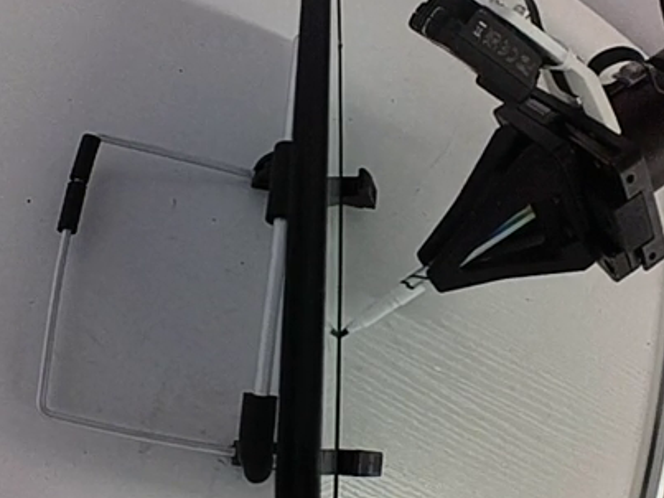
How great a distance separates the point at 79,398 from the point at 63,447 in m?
0.026

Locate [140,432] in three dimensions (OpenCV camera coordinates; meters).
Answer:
(-0.092, 0.089, 0.251)

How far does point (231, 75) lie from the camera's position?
35.1 centimetres

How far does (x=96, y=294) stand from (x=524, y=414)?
26.2 centimetres

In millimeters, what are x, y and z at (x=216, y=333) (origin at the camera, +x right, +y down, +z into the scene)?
(-60, 44, 285)

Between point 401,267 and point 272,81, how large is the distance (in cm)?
14.8

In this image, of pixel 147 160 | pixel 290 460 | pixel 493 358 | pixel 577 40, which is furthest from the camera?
pixel 577 40

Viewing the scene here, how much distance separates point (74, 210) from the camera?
0.277 m

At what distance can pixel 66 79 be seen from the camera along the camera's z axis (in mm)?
309

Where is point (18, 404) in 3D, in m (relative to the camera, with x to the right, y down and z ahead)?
(-0.151, 0.076, 0.235)

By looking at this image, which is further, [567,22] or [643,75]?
[567,22]

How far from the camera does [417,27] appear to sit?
21.5 cm

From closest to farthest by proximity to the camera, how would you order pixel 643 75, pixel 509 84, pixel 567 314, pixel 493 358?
1. pixel 509 84
2. pixel 643 75
3. pixel 493 358
4. pixel 567 314

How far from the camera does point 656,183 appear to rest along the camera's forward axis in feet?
0.772

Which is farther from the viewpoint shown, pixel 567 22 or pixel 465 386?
pixel 567 22

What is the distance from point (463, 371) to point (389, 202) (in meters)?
0.115

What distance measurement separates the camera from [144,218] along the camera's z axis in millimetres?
294

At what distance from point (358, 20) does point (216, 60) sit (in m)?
0.125

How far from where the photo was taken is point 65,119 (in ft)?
0.981

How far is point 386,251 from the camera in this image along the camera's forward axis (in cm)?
33.8

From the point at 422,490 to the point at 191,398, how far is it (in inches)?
5.33

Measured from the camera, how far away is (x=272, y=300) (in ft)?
0.992

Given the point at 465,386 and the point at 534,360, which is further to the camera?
the point at 534,360
